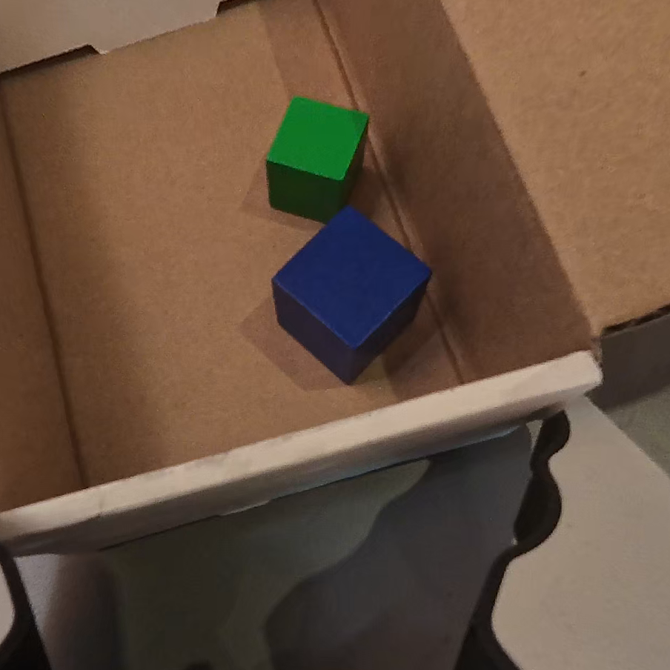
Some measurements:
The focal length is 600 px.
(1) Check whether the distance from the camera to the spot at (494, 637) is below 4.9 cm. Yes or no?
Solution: no
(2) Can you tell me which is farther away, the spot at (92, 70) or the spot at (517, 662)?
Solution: Farther: the spot at (92, 70)
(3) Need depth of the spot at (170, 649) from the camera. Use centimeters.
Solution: About 12.7 cm.
